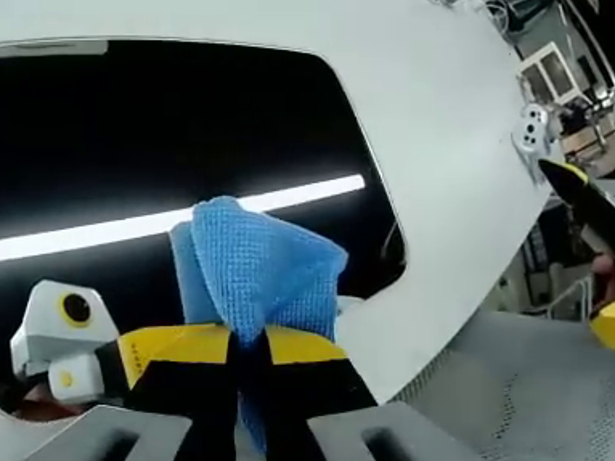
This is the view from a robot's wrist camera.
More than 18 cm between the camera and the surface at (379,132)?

Yes

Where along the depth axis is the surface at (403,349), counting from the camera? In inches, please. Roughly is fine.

8 in

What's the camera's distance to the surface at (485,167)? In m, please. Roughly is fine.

0.38 m

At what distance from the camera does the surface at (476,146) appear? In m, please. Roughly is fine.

0.38 m

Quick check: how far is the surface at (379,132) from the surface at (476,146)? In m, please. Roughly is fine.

0.21 m

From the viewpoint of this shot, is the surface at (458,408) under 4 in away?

No

